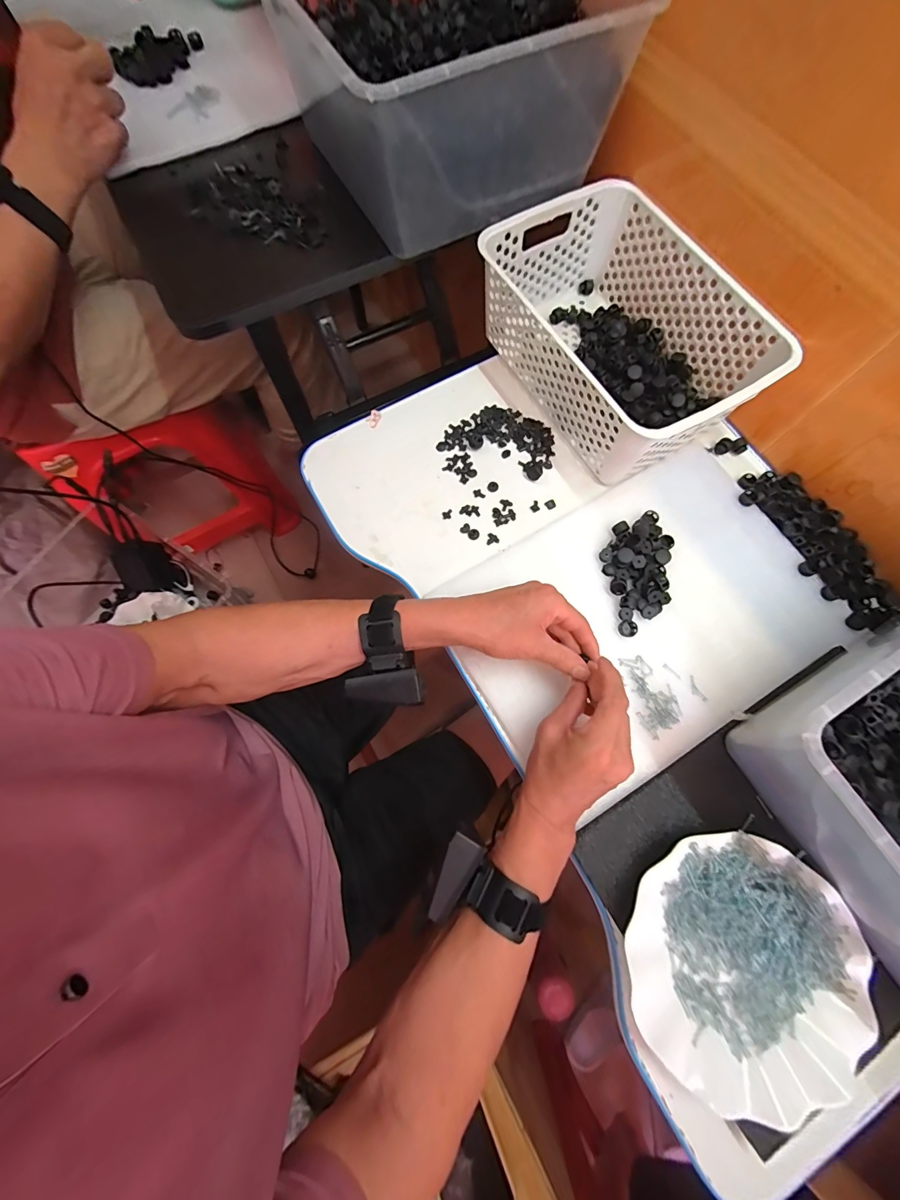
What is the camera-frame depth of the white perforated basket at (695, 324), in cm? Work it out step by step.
Opposite edges: (539, 204), (704, 432)
Physical size across the view ≈ 32.1 cm
Size in pixels = √((704 − 539)² + (432 − 204)²) = 281 px
Focal length ≈ 430 px
Distance = focal length × physical size ÷ size in pixels = 430 × 32.1 ÷ 281 = 49.1 cm
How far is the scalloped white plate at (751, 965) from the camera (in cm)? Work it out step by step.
Opposite edges: (754, 835), (754, 1123)
Physical size across the view ≈ 22.8 cm
Size in pixels = 1123 − 835 = 288 px
Distance = focal length × physical size ÷ size in pixels = 430 × 22.8 ÷ 288 = 34.0 cm
